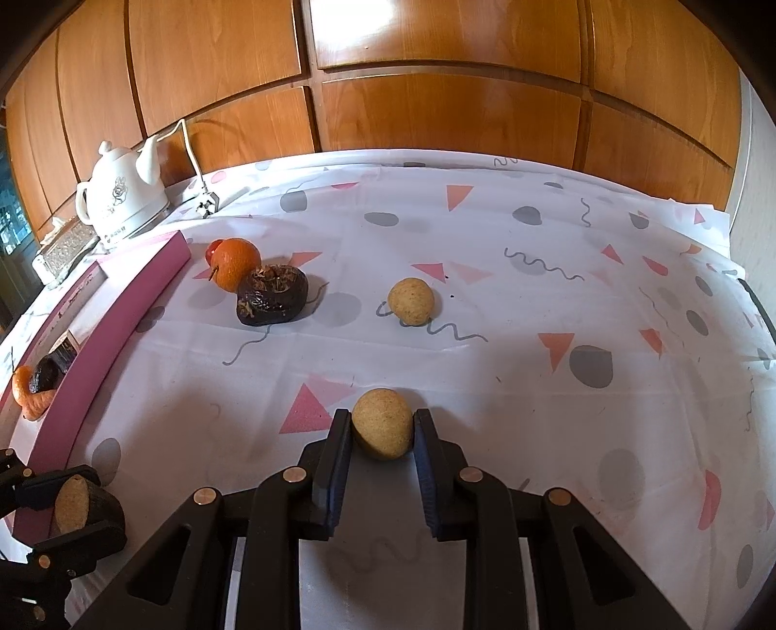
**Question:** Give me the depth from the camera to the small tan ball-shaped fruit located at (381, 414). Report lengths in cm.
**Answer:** Approximately 11 centimeters

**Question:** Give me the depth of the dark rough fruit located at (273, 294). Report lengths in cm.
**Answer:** Approximately 17 centimeters

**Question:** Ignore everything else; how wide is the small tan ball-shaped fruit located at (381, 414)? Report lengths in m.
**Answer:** Approximately 0.02 meters

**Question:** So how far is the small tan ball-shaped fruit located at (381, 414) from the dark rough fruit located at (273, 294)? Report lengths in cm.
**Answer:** Approximately 10 centimeters

